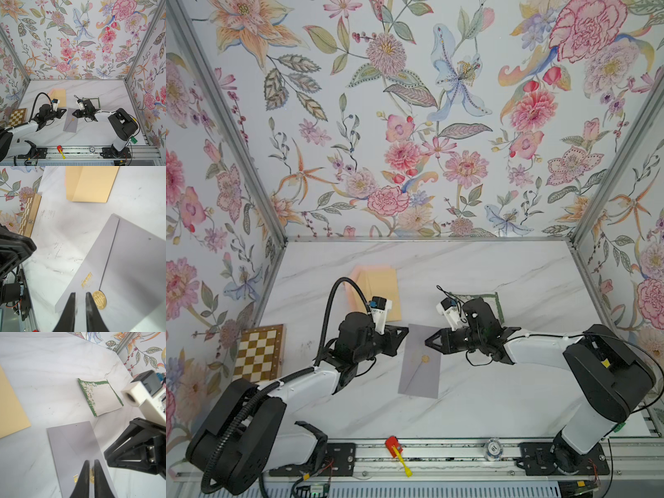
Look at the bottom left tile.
The approach-axis offset between the TCP and the letter at 102,398 is 26cm.
